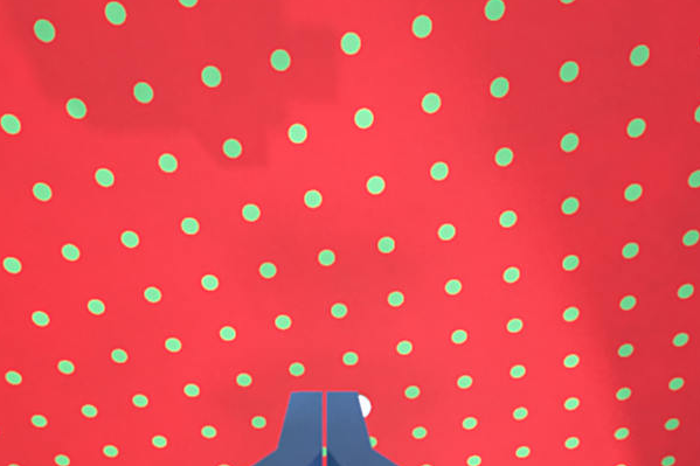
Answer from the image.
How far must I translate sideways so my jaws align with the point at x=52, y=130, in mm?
129 mm to the left, approximately.
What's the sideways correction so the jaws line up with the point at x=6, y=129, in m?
0.150 m to the left.
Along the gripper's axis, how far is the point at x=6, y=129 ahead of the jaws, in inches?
Looks like 4.0 in.
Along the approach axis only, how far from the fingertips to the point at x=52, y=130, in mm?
The point at x=52, y=130: 102 mm.
